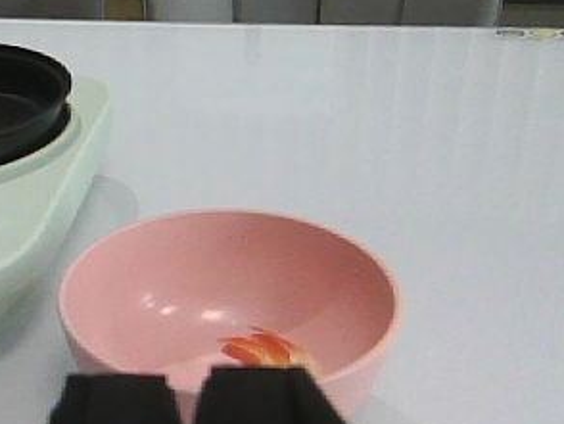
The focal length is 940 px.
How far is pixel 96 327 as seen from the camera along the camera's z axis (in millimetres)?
374

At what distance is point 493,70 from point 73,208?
0.444 metres

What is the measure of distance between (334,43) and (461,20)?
1.362 feet

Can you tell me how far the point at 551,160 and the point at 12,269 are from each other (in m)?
0.386

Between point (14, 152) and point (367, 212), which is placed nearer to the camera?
point (14, 152)

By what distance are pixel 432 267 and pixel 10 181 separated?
0.223 m

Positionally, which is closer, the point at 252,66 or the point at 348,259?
the point at 348,259

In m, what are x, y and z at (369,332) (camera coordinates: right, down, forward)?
(0.034, 0.047, 0.379)

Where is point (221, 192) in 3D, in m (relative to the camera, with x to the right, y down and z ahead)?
(-0.037, -0.012, 0.577)

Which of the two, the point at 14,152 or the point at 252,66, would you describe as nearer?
the point at 14,152

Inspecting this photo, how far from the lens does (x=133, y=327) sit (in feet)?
1.321

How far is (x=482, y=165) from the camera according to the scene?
626 mm

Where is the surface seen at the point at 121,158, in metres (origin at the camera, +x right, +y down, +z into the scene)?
(-0.106, -0.036, 0.617)

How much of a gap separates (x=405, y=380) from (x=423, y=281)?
0.086 metres

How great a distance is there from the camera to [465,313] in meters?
0.471

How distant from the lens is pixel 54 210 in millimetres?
425

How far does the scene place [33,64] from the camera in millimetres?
550

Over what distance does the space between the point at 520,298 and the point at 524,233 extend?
0.234 ft

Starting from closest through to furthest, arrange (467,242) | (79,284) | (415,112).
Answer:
(79,284) → (467,242) → (415,112)

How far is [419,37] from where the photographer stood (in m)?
0.868

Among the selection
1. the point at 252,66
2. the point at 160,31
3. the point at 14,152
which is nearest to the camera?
the point at 14,152

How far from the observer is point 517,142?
2.174ft

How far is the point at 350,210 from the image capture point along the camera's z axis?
1.850 ft
